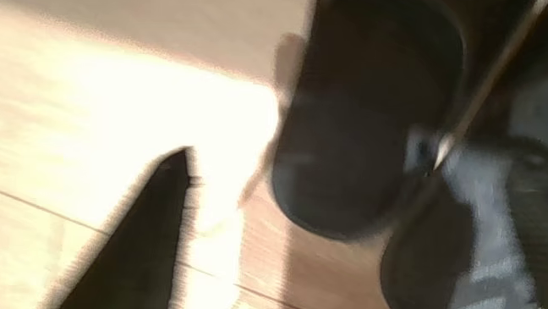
1. Compare the depth of the spot at pixel (335,103) and the spot at pixel (14,164). Which is farther?
Looks like the spot at pixel (14,164).
2. What distance separates the spot at pixel (238,206) from the camera? [centimetres] No need to be exact.
Roughly 32 cm.
3. From where this photo was taken, how far away is the spot at pixel (53,250)? [centimetres] No need to be exact.
The spot at pixel (53,250) sits about 37 cm away.
4. Give the depth of the spot at pixel (35,264) relative to the camera. [centimetres] No need to be exact.
38 cm.
5. Which is farther from the spot the photo was taken from, the spot at pixel (364,290) or the spot at pixel (446,140)?
Looks like the spot at pixel (364,290).
